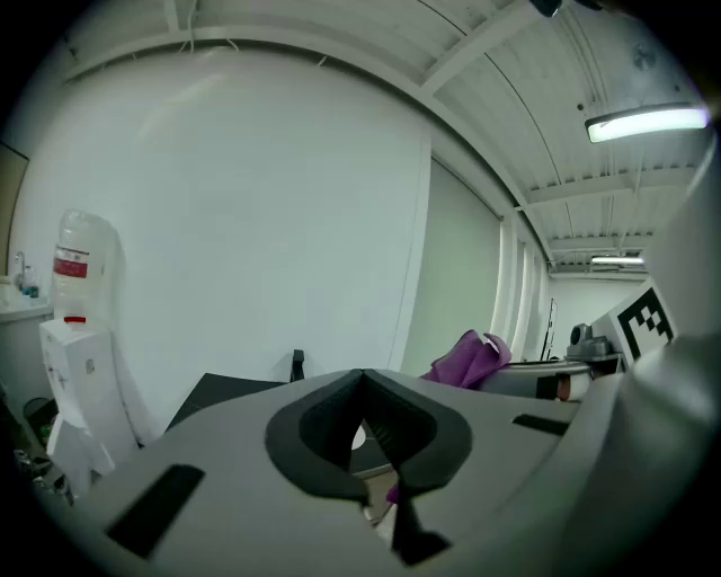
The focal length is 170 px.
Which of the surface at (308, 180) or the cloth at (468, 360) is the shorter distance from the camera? The cloth at (468, 360).
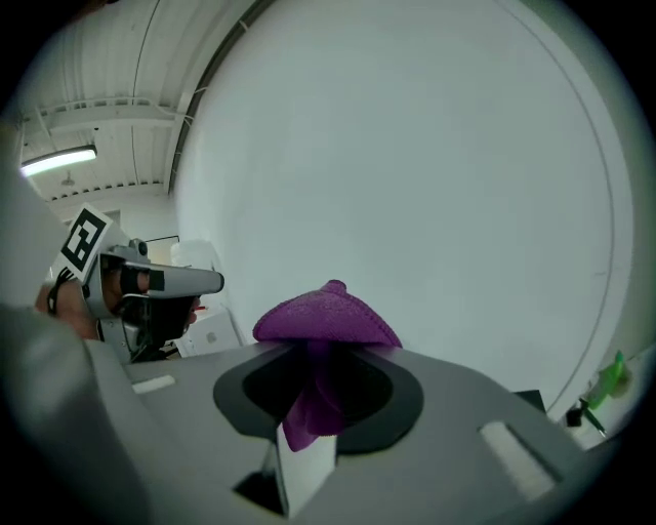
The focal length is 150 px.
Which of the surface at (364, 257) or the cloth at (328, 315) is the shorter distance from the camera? The cloth at (328, 315).
